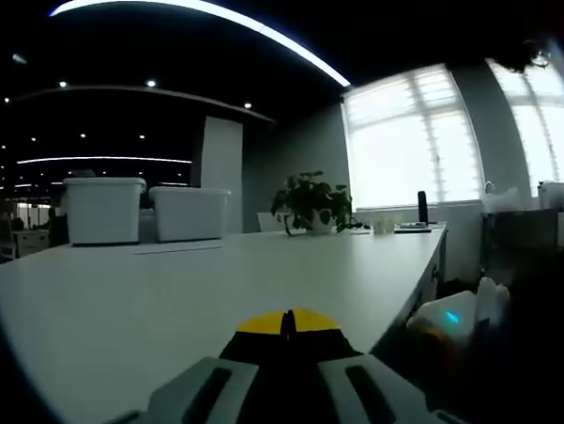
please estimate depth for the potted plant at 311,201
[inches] 36.1
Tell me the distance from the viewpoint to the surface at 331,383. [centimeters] 4.6
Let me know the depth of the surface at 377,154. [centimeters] 223.0
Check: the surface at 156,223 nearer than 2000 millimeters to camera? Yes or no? yes
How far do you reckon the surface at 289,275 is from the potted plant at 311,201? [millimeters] 665
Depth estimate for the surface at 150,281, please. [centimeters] 22.8
